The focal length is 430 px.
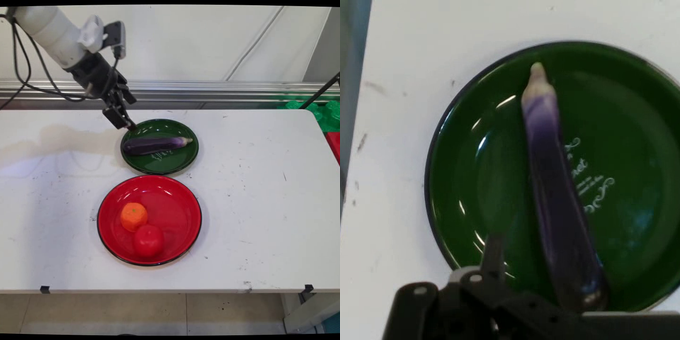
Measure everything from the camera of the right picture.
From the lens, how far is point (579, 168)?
0.354 meters

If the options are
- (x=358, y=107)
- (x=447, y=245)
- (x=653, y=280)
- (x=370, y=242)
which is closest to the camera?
(x=653, y=280)

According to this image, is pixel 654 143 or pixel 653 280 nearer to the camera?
pixel 653 280

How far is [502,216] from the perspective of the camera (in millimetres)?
355

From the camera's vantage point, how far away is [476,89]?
36.1 cm

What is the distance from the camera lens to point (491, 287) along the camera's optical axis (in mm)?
124

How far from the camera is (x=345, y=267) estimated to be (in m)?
0.375

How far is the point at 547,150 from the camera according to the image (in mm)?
330

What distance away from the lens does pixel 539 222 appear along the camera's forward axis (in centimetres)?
31.6

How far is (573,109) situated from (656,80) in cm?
6.9

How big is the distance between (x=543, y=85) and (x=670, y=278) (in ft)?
0.578

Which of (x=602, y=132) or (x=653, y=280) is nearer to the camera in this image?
(x=653, y=280)

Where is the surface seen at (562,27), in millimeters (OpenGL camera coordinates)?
(48, 129, -387)

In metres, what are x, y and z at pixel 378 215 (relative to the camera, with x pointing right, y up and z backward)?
(-0.115, -0.040, -0.379)

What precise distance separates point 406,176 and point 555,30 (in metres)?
0.187

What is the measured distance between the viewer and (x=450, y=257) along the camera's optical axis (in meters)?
0.335

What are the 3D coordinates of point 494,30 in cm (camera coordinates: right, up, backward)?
(-1.5, 13.0, -39.9)

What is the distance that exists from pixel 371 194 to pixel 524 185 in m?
0.137

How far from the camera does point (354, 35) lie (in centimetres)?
72.6

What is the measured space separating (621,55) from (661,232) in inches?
5.60

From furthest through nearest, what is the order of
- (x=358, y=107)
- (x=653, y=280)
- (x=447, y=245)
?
(x=358, y=107), (x=447, y=245), (x=653, y=280)

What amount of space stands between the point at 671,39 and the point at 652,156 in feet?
0.351
